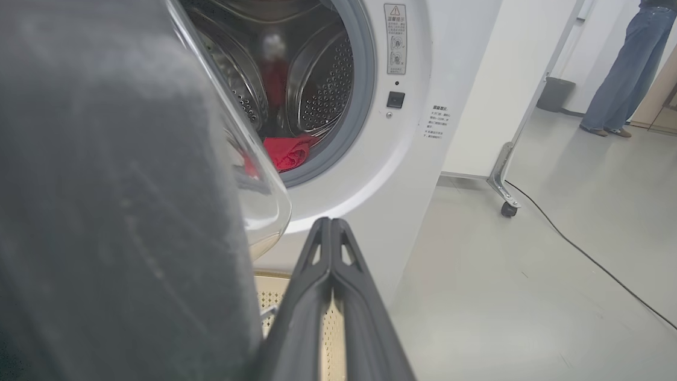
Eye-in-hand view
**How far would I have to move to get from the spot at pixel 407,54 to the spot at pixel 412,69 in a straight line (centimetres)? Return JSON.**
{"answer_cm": 2}

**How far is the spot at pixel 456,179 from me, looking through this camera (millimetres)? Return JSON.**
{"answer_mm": 1234}

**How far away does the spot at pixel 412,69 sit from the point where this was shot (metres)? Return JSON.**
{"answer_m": 0.37}

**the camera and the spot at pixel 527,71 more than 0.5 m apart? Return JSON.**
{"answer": true}

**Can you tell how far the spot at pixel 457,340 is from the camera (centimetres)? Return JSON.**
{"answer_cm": 68}

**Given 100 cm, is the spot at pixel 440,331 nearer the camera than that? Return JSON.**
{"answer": true}

